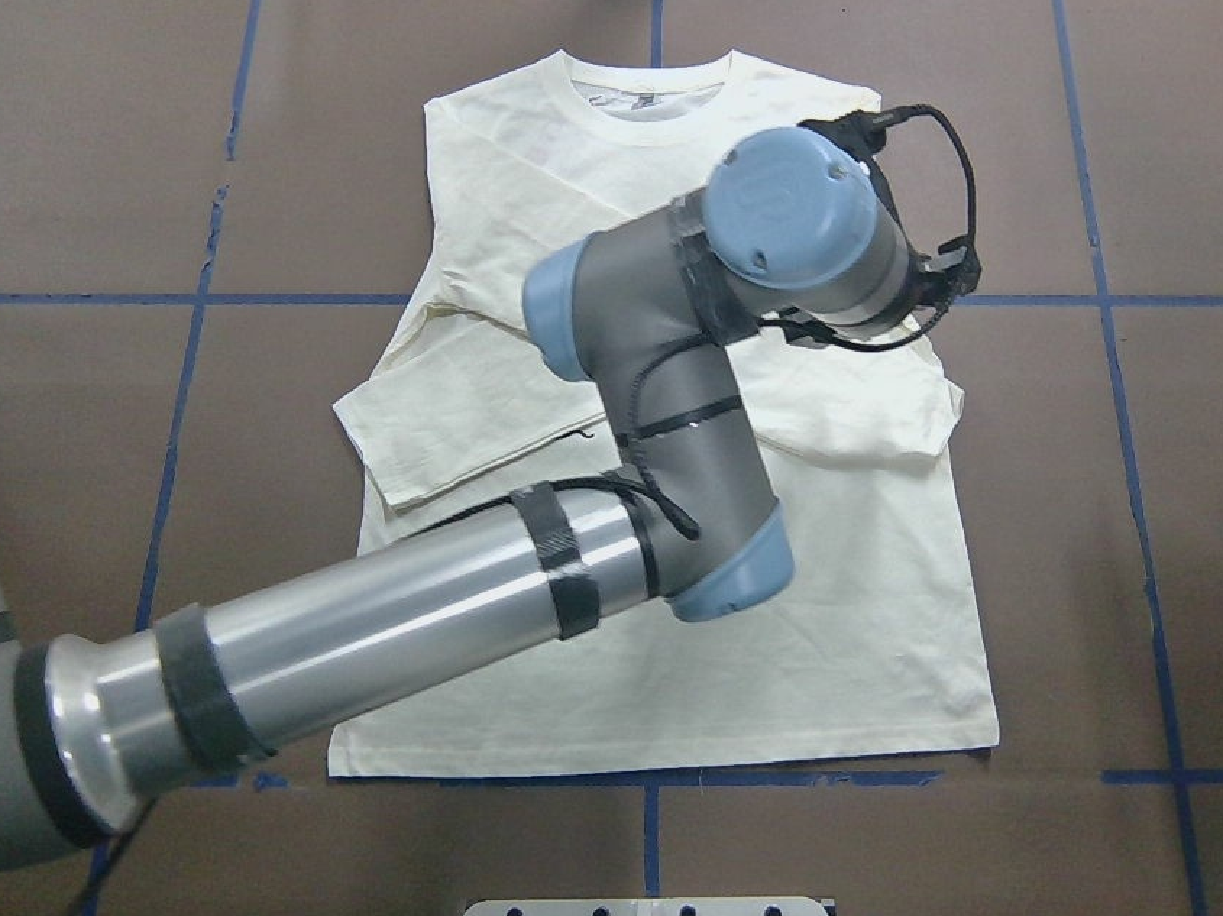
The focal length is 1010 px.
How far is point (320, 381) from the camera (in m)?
0.865
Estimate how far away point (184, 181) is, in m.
0.936
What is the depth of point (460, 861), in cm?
73.6
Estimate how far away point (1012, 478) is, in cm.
84.3
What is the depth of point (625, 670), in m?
0.783
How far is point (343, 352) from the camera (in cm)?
88.2
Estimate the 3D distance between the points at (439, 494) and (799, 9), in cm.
60.3
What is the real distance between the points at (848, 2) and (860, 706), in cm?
68.9
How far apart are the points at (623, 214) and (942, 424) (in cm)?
34.3
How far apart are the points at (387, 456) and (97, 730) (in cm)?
41.3
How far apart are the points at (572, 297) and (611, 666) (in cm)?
35.9
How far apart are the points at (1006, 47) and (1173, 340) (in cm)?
33.8
